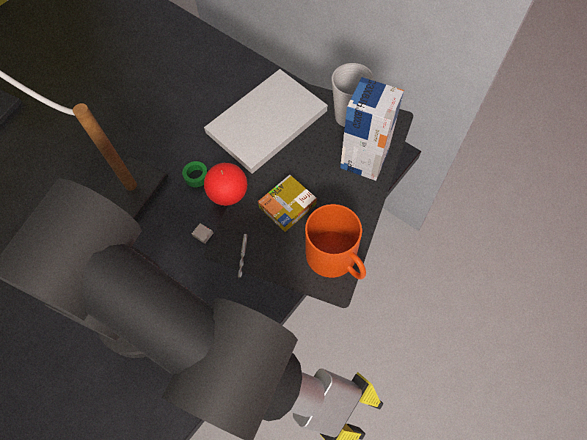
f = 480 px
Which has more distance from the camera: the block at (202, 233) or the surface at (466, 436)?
the surface at (466, 436)

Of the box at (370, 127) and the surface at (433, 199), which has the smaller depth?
the box at (370, 127)

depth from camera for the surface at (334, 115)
1.007 m

